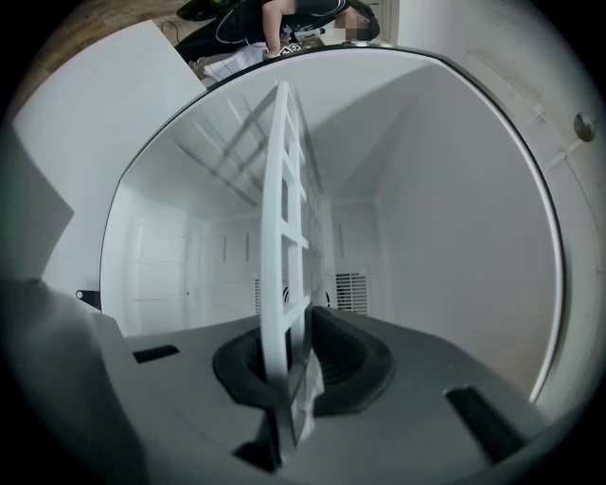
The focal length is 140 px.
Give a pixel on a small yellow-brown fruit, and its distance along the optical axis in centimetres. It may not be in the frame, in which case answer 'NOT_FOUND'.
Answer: NOT_FOUND
The spot at pixel (359, 205) is how far from the camera?
Answer: Around 21.6 centimeters.
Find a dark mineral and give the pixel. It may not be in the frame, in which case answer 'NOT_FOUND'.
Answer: NOT_FOUND
